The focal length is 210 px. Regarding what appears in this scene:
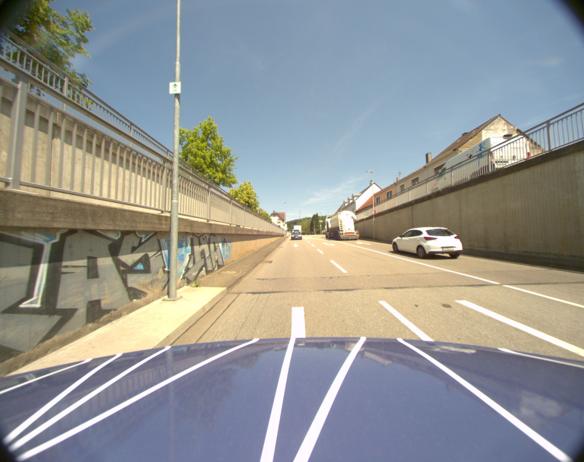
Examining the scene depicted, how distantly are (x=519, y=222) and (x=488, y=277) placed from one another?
4320 mm

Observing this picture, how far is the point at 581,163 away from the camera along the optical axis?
7036 millimetres

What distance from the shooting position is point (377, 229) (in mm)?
24546

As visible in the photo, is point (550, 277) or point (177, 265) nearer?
point (177, 265)

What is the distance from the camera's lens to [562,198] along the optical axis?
752 cm

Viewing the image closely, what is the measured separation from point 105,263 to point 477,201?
15.1 meters

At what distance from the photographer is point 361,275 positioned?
302 inches

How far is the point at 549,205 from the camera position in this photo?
7888 millimetres

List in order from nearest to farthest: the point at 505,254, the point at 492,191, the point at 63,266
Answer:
the point at 63,266 → the point at 505,254 → the point at 492,191

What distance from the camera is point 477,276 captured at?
7043 millimetres

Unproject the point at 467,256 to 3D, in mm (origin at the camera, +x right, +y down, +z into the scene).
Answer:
(7110, 1043, 8373)

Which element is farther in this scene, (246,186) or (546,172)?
(246,186)

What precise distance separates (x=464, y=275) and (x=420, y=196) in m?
25.2

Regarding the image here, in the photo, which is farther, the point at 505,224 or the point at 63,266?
the point at 505,224

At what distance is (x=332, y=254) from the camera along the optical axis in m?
14.4

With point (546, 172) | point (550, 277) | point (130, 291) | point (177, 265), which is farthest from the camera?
point (546, 172)

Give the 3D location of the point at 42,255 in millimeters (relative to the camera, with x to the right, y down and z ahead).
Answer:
(-2813, 278, 2357)

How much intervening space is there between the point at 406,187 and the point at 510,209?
24687 millimetres

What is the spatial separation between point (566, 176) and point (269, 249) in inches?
612

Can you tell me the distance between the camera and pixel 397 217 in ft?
64.9

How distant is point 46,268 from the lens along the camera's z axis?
2375 mm

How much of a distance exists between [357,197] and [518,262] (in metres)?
49.6

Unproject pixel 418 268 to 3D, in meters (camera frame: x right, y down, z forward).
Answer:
(5.30, 1.59, 8.68)
